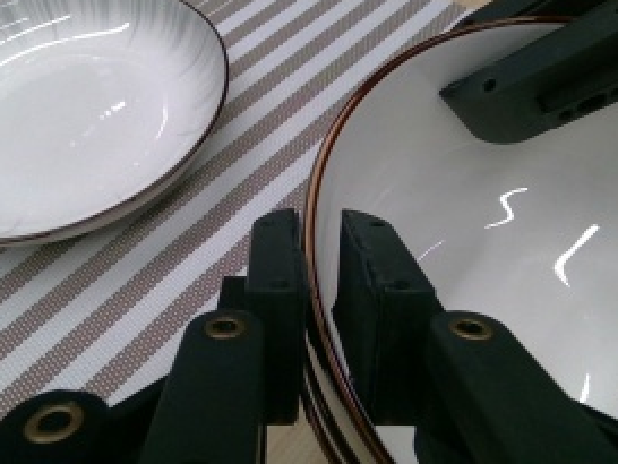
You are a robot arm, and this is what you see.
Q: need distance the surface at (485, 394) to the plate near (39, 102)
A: Looks like 283 millimeters.
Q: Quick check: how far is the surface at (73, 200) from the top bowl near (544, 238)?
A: Looks like 200 millimeters.
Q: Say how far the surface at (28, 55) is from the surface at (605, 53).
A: Roughly 297 millimeters in a straight line.
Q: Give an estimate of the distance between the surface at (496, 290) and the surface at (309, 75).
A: Estimated: 187 millimeters.
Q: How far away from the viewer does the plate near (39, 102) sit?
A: 263 millimeters from the camera.
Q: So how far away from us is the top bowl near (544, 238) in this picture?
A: About 141 millimeters from the camera.
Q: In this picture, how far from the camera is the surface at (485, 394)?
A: The surface at (485, 394) sits about 55 millimeters away.
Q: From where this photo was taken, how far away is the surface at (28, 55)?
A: Maybe 280 millimeters.
